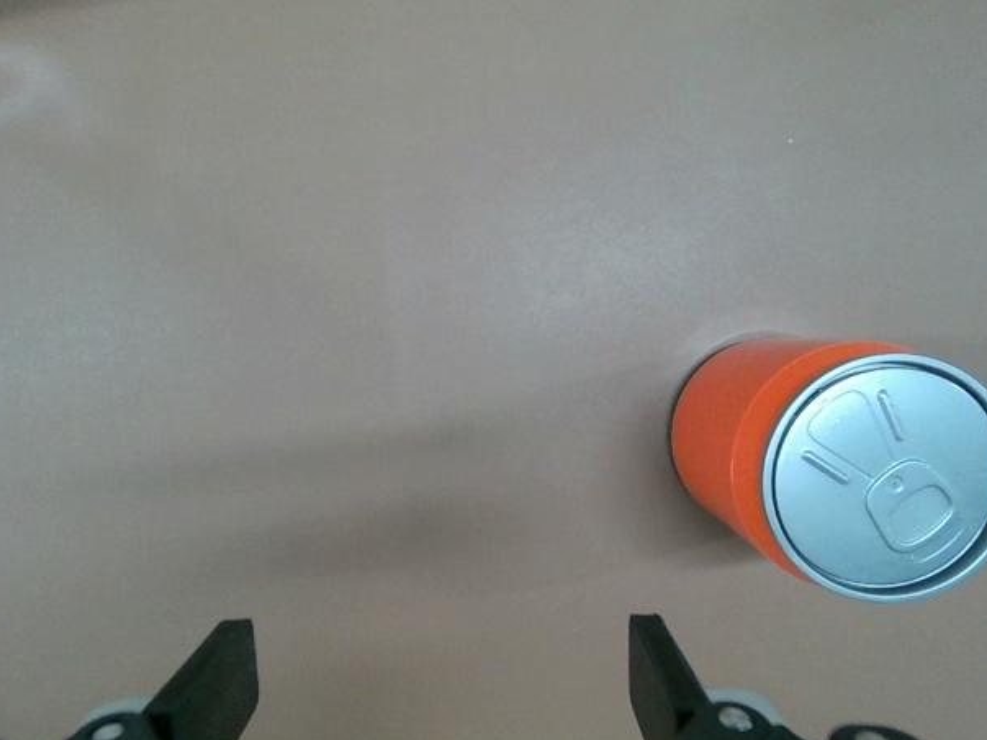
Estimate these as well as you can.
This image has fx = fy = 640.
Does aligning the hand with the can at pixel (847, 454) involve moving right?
yes
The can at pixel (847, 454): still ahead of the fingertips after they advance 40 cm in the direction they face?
no
